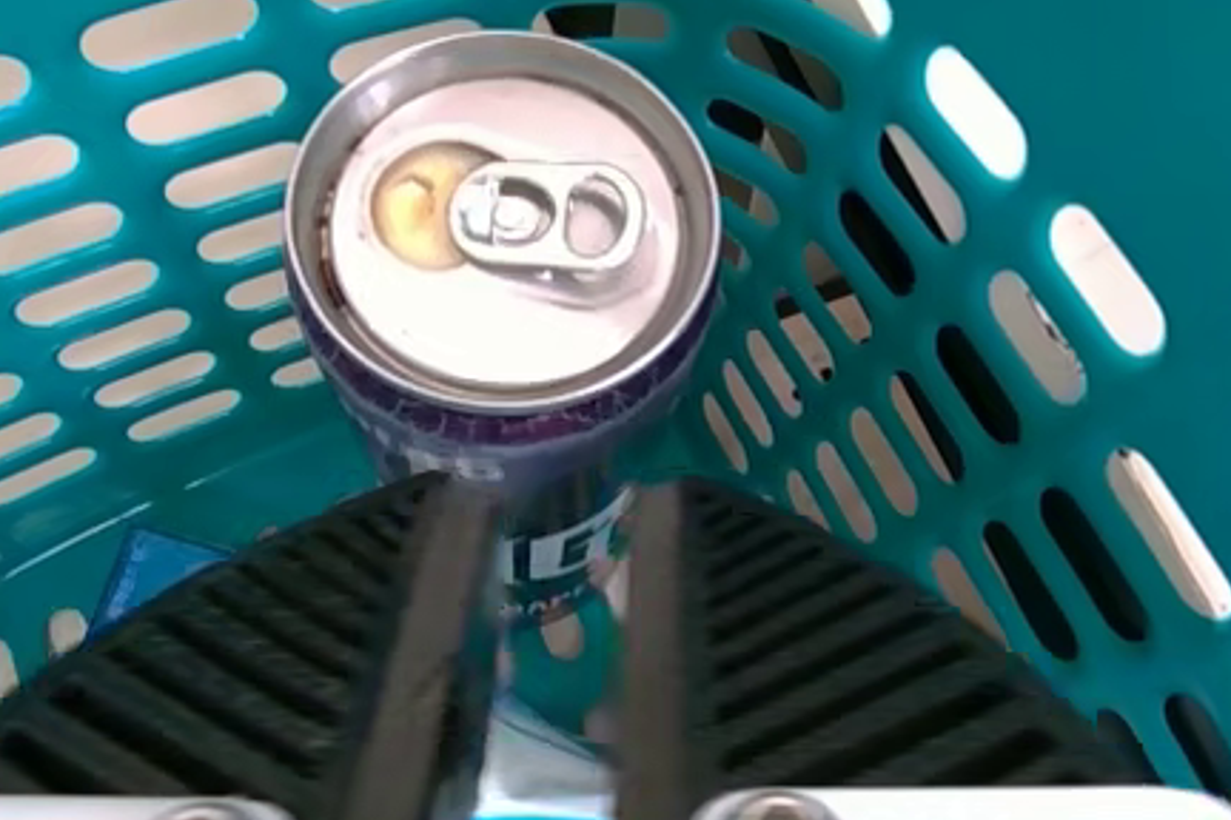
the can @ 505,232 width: 5.6 cm.
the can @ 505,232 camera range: 14.0 cm.
